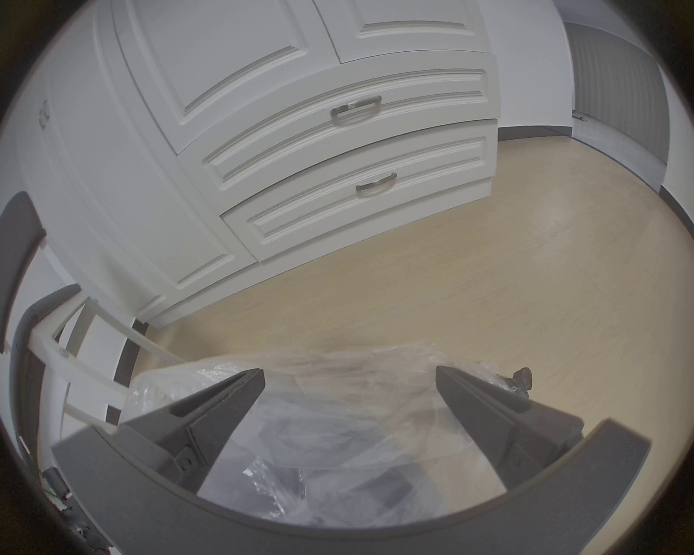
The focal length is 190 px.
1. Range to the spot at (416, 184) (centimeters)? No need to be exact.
45 centimeters
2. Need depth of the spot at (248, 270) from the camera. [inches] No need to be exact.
23 inches
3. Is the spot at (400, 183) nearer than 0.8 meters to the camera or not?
yes
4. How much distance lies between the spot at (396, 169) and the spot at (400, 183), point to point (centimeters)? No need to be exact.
4 centimeters
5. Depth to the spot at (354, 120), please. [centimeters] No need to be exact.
32 centimeters
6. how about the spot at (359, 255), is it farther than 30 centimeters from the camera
yes
